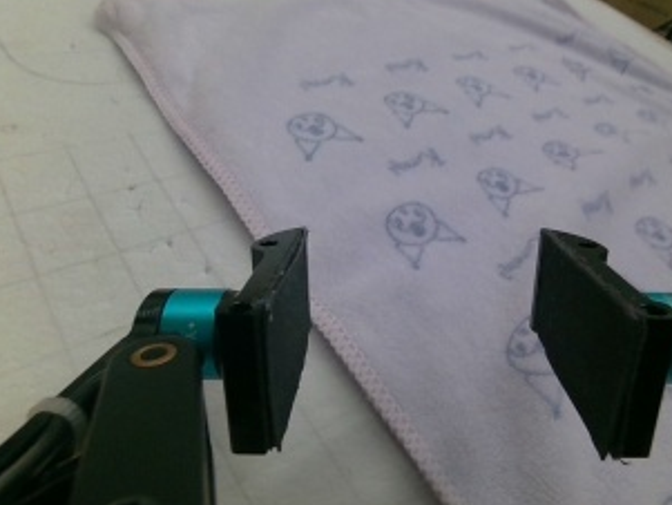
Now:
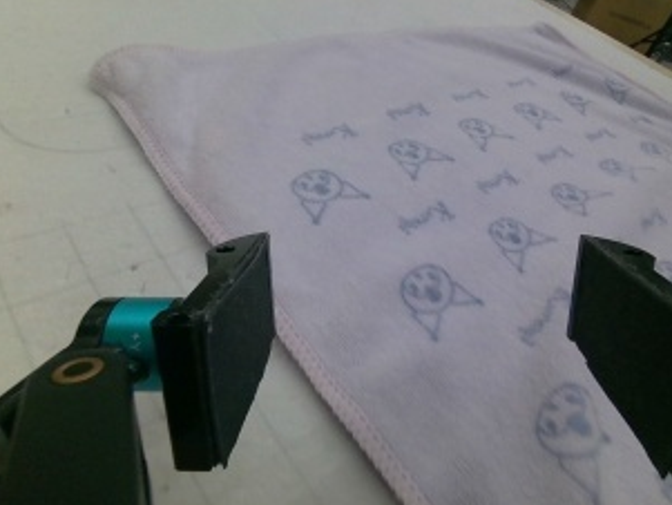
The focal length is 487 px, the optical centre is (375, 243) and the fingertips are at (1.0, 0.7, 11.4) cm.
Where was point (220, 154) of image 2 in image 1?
[219, 92]
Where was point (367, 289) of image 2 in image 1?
[353, 220]
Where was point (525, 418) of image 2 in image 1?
[497, 342]
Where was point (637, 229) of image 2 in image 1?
[625, 186]
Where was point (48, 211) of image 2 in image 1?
[51, 133]
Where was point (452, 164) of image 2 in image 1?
[446, 116]
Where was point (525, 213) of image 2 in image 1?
[515, 164]
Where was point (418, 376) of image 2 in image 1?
[397, 298]
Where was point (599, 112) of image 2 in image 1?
[599, 80]
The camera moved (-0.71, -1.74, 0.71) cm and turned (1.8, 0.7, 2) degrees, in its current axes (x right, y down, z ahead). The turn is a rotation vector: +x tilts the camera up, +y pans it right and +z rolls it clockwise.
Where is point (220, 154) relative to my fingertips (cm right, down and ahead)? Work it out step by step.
Match in image 1: (219, 92)
Lens distortion: small
With the camera's turn undone = (219, 92) rotated by (-1.8, -0.7, -2) degrees = (209, 114)
Shift in y = 114 - 154 = -40 px
Pixels from centre = 114 - 243 = -129 px
Depth = (focal length * move down - pixels from centre * move ahead) / shift = (487 * (-1.74) - (-129) * 0.71) / (-40) = (-847.38 - (-91.59)) / (-40) = -755.79 / (-40) = 18.9 cm
Right of the camera = (x - centre x) * depth / focal length = (220 - 375) * 18.9 / 487 = -6.0 cm
Down from the camera = (y - centre y) * depth / focal length = (154 - 243) * 18.9 / 487 = -3.5 cm
Offset = (right, down, depth) - fingertips = (-6.0, -3.5, 18.9) - (1.0, 0.7, 11.4) = (-7.0, -4.2, 7.5) cm
Between the fingers? no
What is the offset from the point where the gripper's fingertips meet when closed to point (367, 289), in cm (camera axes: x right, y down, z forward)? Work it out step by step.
Match in image 1: (353, 220)
Lens distortion: small
With the camera's turn undone = (353, 220) rotated by (-1.8, -0.7, -2) degrees = (347, 236)
Shift in y = 236 - 289 = -53 px
Pixels from centre = 236 - 243 = -7 px
Depth = (focal length * move down - pixels from centre * move ahead) / shift = (487 * (-1.74) - (-7) * 0.71) / (-53) = (-847.38 - (-4.97)) / (-53) = -842.41 / (-53) = 15.9 cm
Right of the camera = (x - centre x) * depth / focal length = (367 - 375) * 15.9 / 487 = -0.3 cm
Down from the camera = (y - centre y) * depth / focal length = (289 - 243) * 15.9 / 487 = 1.5 cm
Offset = (right, down, depth) - fingertips = (-0.3, 1.5, 15.9) - (1.0, 0.7, 11.4) = (-1.3, 0.8, 4.5) cm
Between the fingers? no
